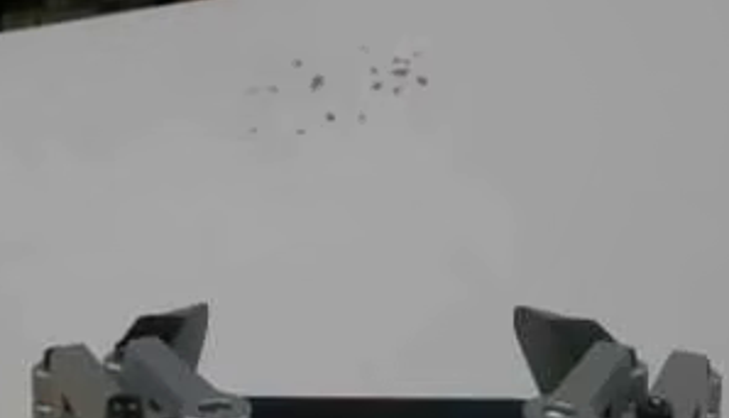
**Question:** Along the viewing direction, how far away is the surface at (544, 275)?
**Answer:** Roughly 373mm from the viewpoint.

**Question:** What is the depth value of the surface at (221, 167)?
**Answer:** The depth is 467mm.

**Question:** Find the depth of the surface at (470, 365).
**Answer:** Maybe 345mm.

